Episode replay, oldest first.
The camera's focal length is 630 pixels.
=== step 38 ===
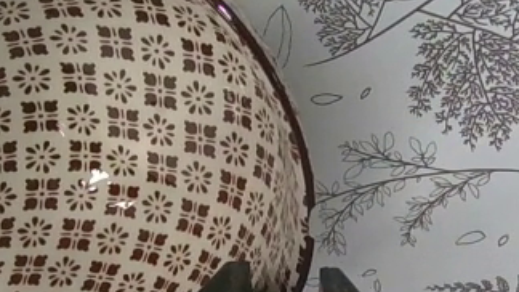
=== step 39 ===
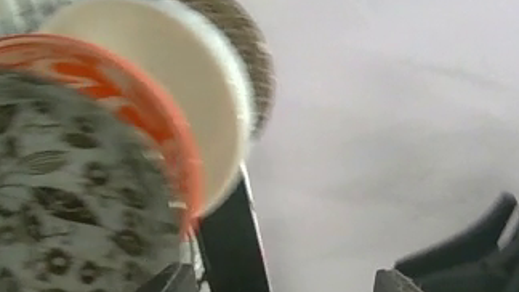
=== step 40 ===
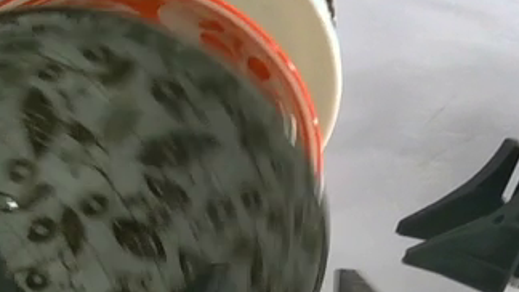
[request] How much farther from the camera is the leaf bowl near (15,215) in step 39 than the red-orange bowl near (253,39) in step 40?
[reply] 66 mm
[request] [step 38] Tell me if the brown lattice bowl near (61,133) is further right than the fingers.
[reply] no
